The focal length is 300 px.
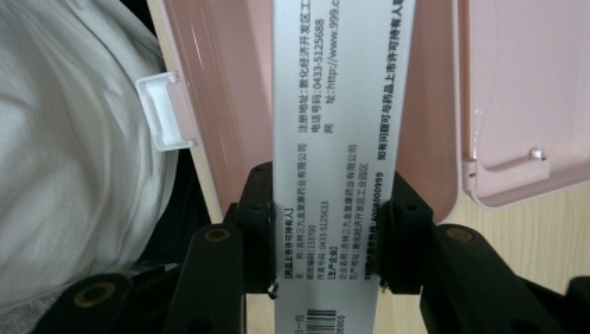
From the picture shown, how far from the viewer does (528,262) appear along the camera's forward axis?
0.378 metres

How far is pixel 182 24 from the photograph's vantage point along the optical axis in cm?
17.6

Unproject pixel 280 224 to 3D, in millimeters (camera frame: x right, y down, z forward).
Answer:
(-4, 16, 82)

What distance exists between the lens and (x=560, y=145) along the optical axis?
23.9cm

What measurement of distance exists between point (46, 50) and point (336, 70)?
290 millimetres

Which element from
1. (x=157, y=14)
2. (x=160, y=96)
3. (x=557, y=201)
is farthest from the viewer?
(x=557, y=201)

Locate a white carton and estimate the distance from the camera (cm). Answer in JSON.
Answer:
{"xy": [341, 160], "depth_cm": 7.6}

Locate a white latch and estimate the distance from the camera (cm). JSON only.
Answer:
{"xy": [163, 110], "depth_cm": 18.9}

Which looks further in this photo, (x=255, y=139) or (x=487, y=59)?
(x=255, y=139)

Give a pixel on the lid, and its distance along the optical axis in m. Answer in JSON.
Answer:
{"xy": [522, 98], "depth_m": 0.221}

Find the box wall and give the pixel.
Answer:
(209, 89)

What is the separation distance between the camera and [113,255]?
1.090 ft

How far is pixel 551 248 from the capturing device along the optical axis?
37.6 centimetres

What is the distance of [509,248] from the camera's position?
37.0 cm

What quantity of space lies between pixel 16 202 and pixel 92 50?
14.6 centimetres

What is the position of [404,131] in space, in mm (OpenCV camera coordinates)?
(90, -29, 247)

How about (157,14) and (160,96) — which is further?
(157,14)

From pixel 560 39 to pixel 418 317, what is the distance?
334 mm

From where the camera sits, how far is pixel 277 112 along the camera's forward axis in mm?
73

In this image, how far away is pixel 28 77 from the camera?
0.747 feet
